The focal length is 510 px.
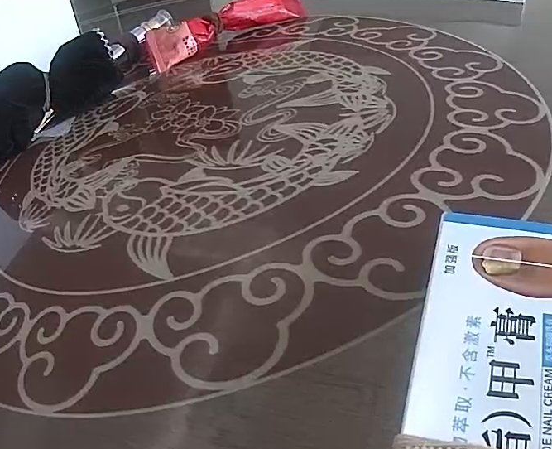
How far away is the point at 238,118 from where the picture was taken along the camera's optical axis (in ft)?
0.877

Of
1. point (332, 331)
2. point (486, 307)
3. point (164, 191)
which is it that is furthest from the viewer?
point (164, 191)

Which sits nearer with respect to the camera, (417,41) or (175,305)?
(175,305)

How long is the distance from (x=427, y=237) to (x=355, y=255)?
26 mm

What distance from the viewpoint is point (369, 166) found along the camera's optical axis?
0.208 m

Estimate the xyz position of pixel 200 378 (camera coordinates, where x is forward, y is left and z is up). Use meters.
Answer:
(0.147, 0.024, -0.044)

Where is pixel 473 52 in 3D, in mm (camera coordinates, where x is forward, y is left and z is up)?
(287, -112, 111)

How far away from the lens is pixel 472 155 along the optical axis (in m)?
0.202

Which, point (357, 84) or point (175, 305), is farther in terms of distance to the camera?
point (357, 84)

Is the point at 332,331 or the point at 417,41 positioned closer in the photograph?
the point at 332,331

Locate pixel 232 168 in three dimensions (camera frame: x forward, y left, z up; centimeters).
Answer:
(22.9, 2.0, 2.5)

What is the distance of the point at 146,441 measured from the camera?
13.5 centimetres

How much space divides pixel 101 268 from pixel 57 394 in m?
0.057

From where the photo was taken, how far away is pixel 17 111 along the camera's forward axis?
295 millimetres

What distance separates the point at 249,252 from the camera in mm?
184

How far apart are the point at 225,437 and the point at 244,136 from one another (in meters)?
0.156

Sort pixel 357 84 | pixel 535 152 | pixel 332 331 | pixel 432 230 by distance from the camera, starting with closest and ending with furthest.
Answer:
pixel 332 331 → pixel 432 230 → pixel 535 152 → pixel 357 84

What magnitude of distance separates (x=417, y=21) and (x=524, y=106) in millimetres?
148

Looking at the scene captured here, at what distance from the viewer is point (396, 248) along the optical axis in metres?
0.168

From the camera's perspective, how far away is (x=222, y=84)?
30.8 centimetres

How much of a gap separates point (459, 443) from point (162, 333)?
0.352ft

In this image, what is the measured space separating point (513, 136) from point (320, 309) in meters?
0.124

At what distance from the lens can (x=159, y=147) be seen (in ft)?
0.867
